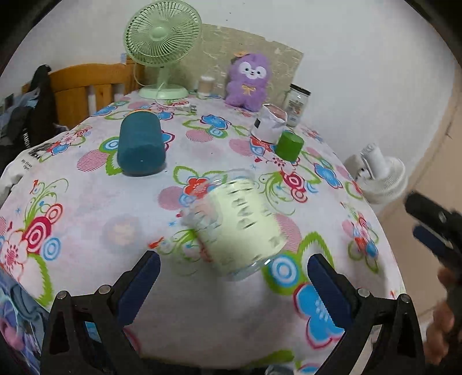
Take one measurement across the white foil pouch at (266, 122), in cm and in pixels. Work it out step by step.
Real size ≈ 6.4 cm
Endpoints: (256, 118), (284, 130)
Size in the image = √((284 - 256)² + (130 - 118)²) = 30 px
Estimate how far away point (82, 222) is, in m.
0.139
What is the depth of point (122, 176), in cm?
20.0
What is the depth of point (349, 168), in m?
0.807
